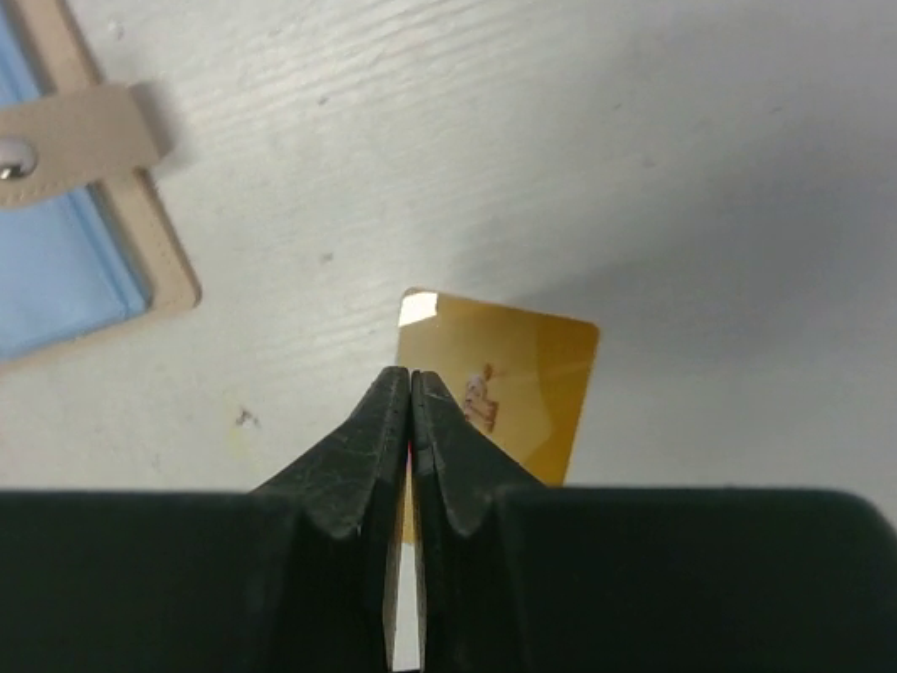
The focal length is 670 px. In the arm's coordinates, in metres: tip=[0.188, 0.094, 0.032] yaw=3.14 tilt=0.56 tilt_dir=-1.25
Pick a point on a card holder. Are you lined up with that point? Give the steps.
Card holder: pixel (29, 236)
Spot straight below the gripper: (435, 322)
Offset right in the picture ~ -0.117 m
Offset up in the picture ~ 0.021 m
Picture right, in the arm's axes = (cos(yaw), sin(yaw)) = (cos(3.14), sin(3.14)) = (-1.000, 0.002)
Picture up, in the arm's axes = (-sin(yaw), cos(yaw)) = (-0.002, -1.000)
Move = offset right * picture right + offset up * picture up = -0.117 * (-1.000, 0.002) + 0.021 * (-0.002, -1.000) = (0.117, -0.021) m
Target = tip + move = (0.188, 0.094) + (0.117, -0.021) = (0.305, 0.073) m
Distance to move = sqrt(0.117**2 + (-0.021)**2) = 0.119 m
Lined up (within 0.02 m)? 0.119 >= 0.02, so no
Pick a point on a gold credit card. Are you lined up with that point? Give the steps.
Gold credit card: pixel (513, 366)
Spot straight below the gripper: (435, 322)
Offset right in the picture ~ 0.022 m
Offset up in the picture ~ -0.011 m
Picture right, in the arm's axes = (cos(yaw), sin(yaw)) = (cos(3.14), sin(3.14)) = (-1.000, 0.002)
Picture up, in the arm's axes = (-sin(yaw), cos(yaw)) = (-0.002, -1.000)
Move = offset right * picture right + offset up * picture up = 0.022 * (-1.000, 0.002) + (-0.011) * (-0.002, -1.000) = (-0.022, 0.011) m
Target = tip + move = (0.188, 0.094) + (-0.022, 0.011) = (0.166, 0.105) m
Distance to move = sqrt((-0.022)**2 + 0.011**2) = 0.025 m
Lined up (within 0.02 m)? 0.025 >= 0.02, so no
